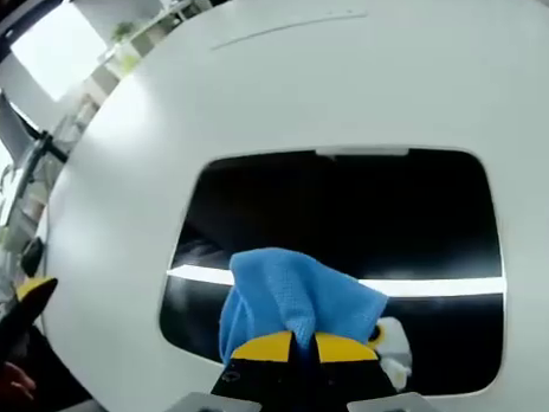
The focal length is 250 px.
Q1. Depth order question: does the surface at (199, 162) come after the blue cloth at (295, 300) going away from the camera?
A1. Yes

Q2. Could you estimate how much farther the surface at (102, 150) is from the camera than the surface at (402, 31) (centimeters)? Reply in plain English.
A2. The camera's distance to the surface at (102, 150) is greater than its distance to the surface at (402, 31) by 13 cm.

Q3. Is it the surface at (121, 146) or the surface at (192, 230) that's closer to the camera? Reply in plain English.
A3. Of the surface at (121, 146) and the surface at (192, 230), the camera is closer to the surface at (192, 230).

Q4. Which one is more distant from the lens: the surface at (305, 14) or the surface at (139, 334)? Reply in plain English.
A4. In this photo, of the surface at (305, 14) and the surface at (139, 334), the more distant one is the surface at (305, 14).

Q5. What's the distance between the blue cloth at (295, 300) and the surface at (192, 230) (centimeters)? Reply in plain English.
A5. distance from the blue cloth at (295, 300) to the surface at (192, 230) is roughly 11 cm

